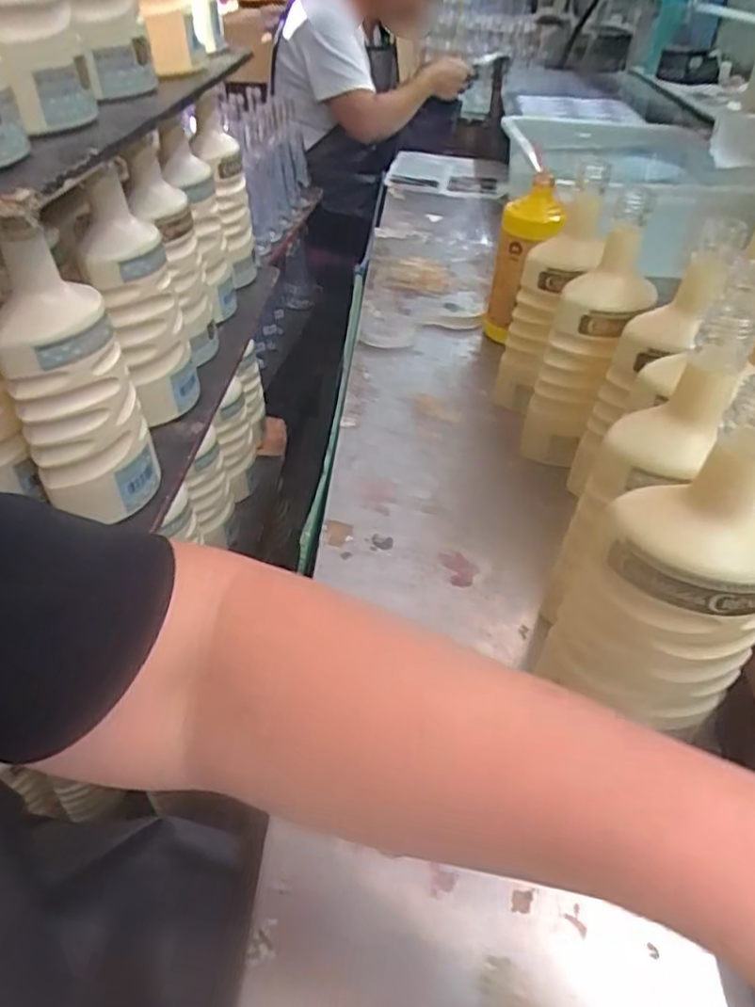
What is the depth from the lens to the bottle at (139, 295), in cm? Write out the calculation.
Edge pixels: (88, 180), (189, 411)
Real size across the view ≈ 22.8 cm
Size in the image = √((189 - 88)² + (411 - 180)²) = 252 px
Focal length ≈ 660 px
Depth = focal length · real size / size in the image = 660 · 22.8 / 252 = 59.7 cm
